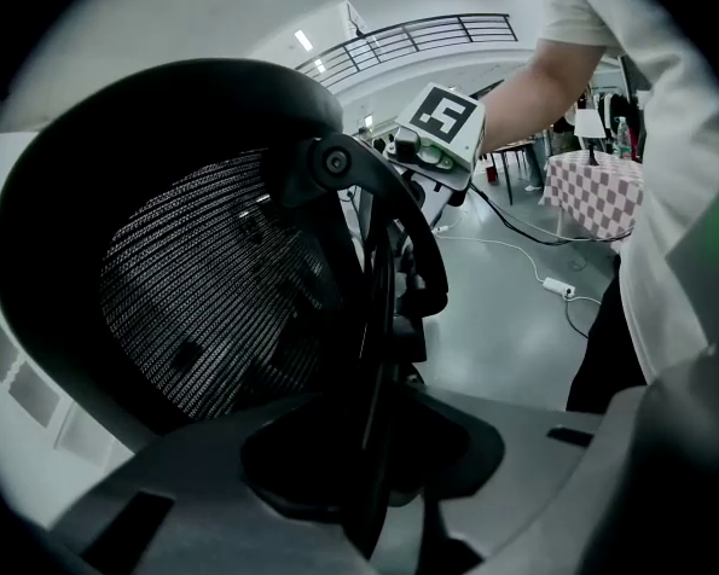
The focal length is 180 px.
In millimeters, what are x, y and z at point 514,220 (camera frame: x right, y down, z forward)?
(1751, -768, 1620)

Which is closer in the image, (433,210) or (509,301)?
(433,210)

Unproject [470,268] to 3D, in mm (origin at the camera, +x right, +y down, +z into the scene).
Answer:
(995, -170, 1474)

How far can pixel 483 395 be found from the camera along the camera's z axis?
2.496 feet

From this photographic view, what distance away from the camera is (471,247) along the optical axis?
65.88 inches

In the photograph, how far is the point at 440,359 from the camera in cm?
104.8

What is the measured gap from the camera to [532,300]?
3.144ft

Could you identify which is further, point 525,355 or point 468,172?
point 525,355

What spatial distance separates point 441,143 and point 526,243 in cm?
188.7

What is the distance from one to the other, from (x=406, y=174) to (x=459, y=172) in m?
0.06

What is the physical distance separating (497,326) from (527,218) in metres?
1.55

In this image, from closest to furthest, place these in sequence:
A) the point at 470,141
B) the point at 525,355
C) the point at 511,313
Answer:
the point at 470,141, the point at 525,355, the point at 511,313

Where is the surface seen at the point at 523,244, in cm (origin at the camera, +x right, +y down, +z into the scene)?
(153.2, -40.5, 132.7)

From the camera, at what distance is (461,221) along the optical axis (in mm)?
2114

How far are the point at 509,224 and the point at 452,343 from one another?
1.61m

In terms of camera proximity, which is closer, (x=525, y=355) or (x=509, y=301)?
(x=525, y=355)

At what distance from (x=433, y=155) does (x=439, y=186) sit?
0.123 feet

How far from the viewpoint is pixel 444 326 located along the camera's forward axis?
3.967 ft

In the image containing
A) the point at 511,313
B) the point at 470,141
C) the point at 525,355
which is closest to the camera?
the point at 470,141

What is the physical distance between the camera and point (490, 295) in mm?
1183

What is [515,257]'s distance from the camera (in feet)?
4.20

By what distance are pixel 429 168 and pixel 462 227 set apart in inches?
88.49

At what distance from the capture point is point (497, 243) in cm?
151.6
